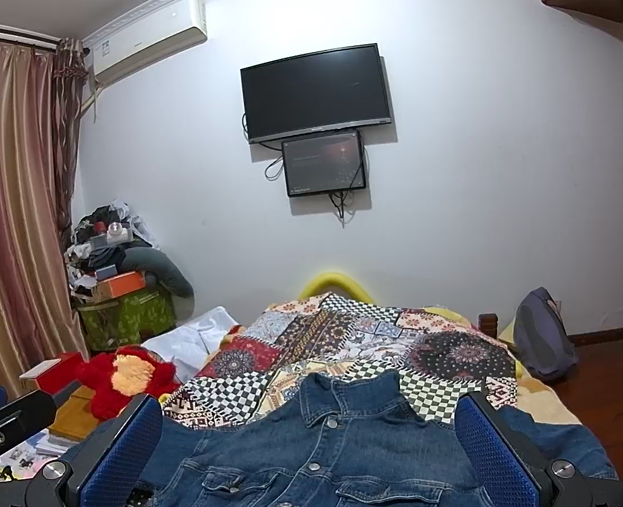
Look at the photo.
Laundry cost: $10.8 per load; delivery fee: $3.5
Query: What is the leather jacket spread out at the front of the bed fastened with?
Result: It's denim, not leather; it has metal buttons.
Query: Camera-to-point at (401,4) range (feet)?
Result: 4.9
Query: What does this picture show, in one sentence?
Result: It shows a lived-in bedroom seen from above a bed, with gripper parts visible at the lower edges.
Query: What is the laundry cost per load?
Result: The laundry cost is $10.8 per load.
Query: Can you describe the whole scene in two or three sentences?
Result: This is a bedroom with a bed under a patterned cover and a piece of clothing laid out at the front. Screens and an air conditioner are mounted on the pale walls, and a curtain hangs on the left. Assorted belongings are piled in the corner, and a bag rests on the right.
